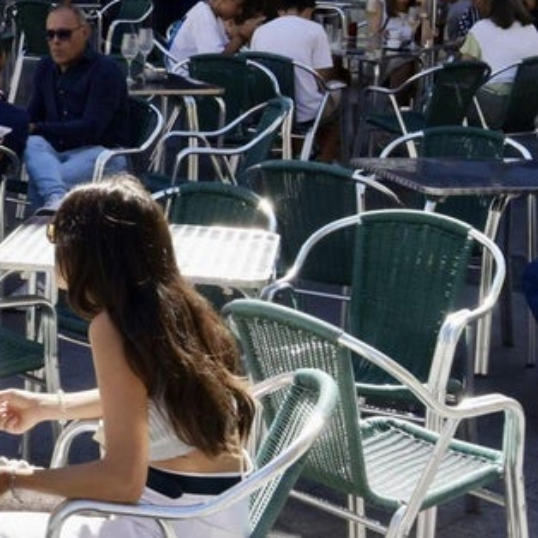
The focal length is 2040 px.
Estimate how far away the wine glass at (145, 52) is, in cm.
1060.9
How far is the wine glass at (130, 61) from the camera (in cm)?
1042.2
